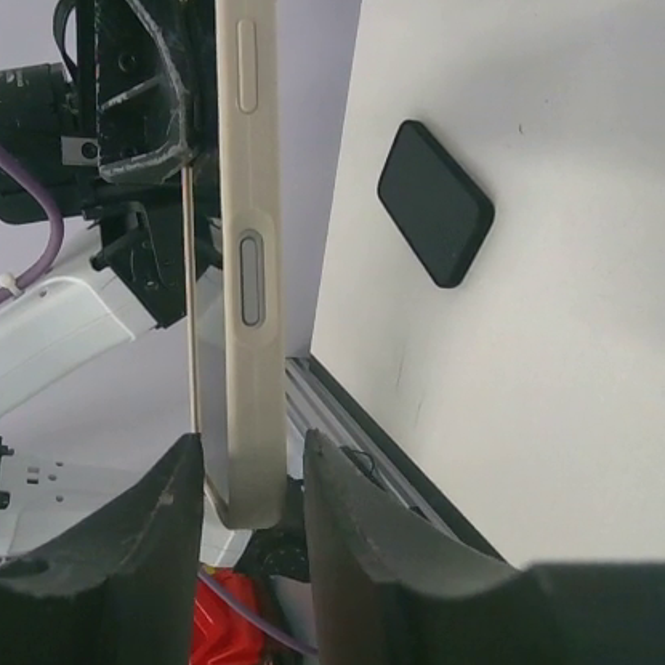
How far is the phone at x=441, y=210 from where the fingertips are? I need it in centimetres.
37.2 centimetres.
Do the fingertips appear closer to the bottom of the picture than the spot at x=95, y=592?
No.
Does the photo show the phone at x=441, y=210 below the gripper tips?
No.
